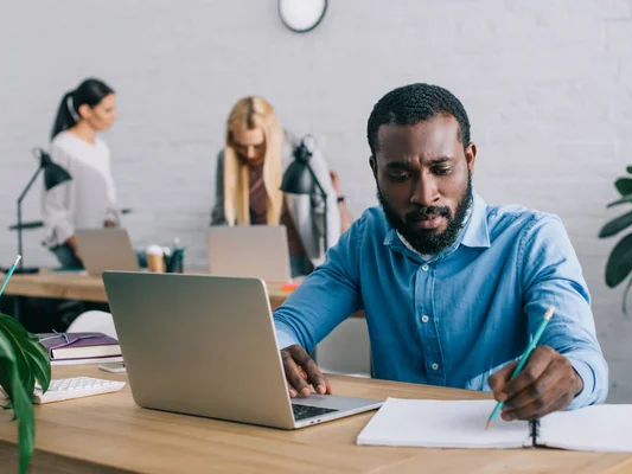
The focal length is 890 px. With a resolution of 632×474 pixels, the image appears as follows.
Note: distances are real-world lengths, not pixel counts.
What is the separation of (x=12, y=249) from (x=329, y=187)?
121 inches

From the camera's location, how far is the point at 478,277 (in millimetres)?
1595

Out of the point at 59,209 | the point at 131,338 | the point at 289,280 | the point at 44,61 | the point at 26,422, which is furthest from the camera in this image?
the point at 44,61

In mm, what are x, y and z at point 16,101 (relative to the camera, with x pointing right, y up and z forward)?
(-1976, 894, 5858)

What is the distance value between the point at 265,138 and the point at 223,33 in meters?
1.28

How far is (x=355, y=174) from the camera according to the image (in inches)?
176

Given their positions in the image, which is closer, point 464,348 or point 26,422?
point 26,422

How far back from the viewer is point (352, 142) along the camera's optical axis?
4498 mm

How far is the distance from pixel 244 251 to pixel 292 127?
5.14ft

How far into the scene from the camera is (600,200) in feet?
12.1

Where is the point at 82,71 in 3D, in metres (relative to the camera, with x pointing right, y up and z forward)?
(-1.46, 1.03, 5.55)

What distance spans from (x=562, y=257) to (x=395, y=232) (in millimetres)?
321

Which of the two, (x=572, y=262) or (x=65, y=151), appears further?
(x=65, y=151)

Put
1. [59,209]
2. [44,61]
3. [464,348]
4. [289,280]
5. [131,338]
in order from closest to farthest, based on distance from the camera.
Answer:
[131,338] < [464,348] < [289,280] < [59,209] < [44,61]

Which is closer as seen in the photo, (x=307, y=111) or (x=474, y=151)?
(x=474, y=151)

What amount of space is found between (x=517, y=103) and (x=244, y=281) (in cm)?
306

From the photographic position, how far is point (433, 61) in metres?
4.19

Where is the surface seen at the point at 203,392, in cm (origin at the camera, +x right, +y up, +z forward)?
(-16, -21, 123)

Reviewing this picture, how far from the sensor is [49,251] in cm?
577

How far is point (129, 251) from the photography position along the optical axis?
12.2 feet

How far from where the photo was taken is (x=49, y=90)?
18.7 ft

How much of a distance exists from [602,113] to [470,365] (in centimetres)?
240

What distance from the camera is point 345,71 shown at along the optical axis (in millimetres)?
4513
